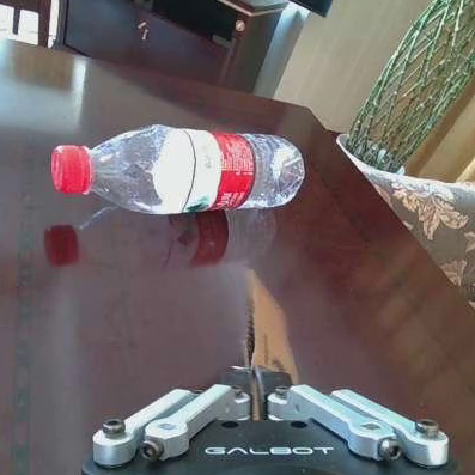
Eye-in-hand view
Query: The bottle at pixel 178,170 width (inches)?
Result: 2.4 inches
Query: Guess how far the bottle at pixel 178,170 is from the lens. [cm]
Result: 33.5 centimetres
